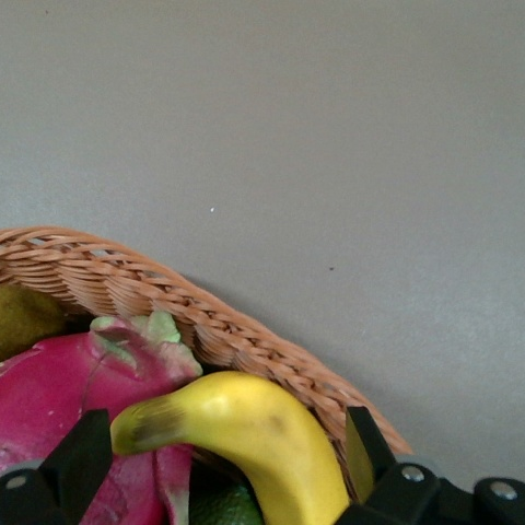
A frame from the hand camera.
Which way must the dragon fruit seen at (24,406) move to reach the banana seen at (242,438), left or right?
Answer: right
Direction in the image for moving the banana seen at (242,438) to the basket seen at (121,275)? Answer up or down.
Answer: up
Imagine someone sliding the dragon fruit seen at (24,406) over to the basket seen at (121,275). Right or left, in the image?
Answer: right
To head to the dragon fruit seen at (24,406), should the basket seen at (121,275) move down or up in the image?
Answer: down
